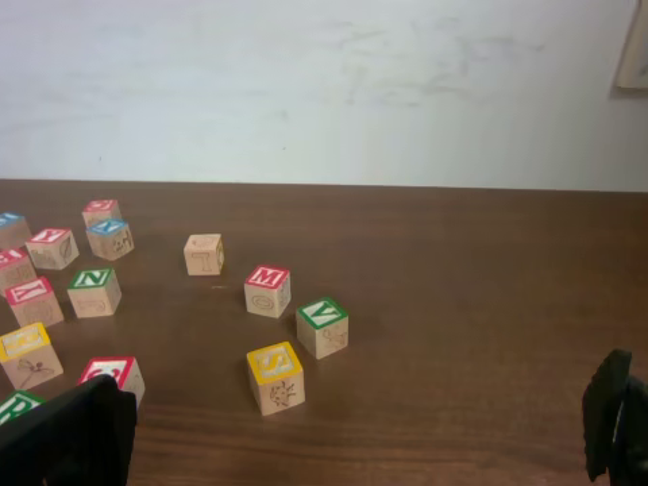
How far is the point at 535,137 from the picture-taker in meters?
0.575

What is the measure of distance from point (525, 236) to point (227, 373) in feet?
1.193

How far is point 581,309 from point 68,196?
0.626 meters

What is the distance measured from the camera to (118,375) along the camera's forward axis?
0.924 feet

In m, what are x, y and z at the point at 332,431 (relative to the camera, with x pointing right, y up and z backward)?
(0.006, -0.120, -0.280)

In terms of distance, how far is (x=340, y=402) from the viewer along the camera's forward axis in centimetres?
30.0

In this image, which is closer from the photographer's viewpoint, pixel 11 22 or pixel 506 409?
pixel 506 409

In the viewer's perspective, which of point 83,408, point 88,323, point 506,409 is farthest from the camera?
point 88,323

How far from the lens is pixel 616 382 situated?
0.269 feet

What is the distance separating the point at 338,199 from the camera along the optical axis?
1.925ft

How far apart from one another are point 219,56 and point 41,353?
0.395 meters

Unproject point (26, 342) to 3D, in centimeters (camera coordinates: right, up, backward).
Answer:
(-20.8, -7.0, -31.1)

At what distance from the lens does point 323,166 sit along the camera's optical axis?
61.4 centimetres

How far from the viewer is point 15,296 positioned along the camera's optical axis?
1.165 ft

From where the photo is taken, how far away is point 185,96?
1.881 feet

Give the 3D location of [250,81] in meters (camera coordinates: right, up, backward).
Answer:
(-0.093, 0.206, -0.559)

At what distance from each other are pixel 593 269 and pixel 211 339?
379mm

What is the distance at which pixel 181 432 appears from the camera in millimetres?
281

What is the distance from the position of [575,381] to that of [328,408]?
181 mm

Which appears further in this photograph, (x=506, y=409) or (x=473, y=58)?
(x=473, y=58)

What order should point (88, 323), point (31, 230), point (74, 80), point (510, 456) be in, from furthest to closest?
point (74, 80) > point (31, 230) > point (88, 323) > point (510, 456)

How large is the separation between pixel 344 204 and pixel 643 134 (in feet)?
1.342

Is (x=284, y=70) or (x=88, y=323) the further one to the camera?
(x=284, y=70)
